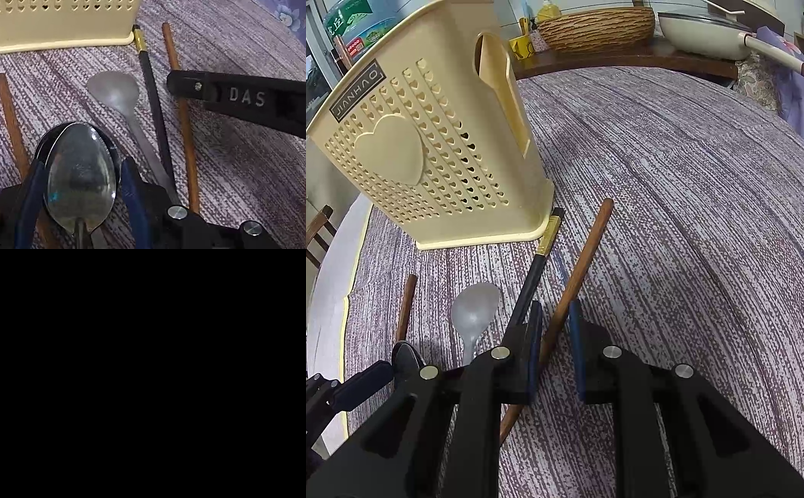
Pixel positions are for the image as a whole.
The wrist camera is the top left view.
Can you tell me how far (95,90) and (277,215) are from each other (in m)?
0.16

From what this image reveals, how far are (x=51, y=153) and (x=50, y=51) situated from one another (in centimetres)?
10.2

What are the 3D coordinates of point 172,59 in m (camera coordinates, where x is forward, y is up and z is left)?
(0.221, 0.056, -0.019)

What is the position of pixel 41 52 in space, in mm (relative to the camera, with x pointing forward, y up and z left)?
(180, 56, 85)

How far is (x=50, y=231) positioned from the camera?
0.372 ft

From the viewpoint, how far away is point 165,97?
0.638ft

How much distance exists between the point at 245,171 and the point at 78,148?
0.12 metres

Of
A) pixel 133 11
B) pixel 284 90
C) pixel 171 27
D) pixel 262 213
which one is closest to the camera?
pixel 284 90

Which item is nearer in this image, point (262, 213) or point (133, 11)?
point (262, 213)

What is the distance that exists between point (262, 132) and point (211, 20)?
16.7cm

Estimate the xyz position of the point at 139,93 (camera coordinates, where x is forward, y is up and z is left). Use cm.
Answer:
(18.8, 2.3, 1.0)

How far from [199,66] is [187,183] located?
118 mm

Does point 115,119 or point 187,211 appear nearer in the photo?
point 187,211

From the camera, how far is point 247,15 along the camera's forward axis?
36.1cm

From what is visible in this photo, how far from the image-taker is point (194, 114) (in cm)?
19.4

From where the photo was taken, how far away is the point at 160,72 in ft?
0.69

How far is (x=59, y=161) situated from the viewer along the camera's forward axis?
0.12 metres

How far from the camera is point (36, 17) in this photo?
15.9 cm

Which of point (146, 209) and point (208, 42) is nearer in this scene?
point (146, 209)

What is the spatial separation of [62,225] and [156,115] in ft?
0.32

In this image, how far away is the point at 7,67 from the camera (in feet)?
0.53

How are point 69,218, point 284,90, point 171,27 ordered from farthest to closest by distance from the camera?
point 171,27, point 69,218, point 284,90

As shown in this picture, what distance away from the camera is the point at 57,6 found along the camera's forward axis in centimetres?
16.1
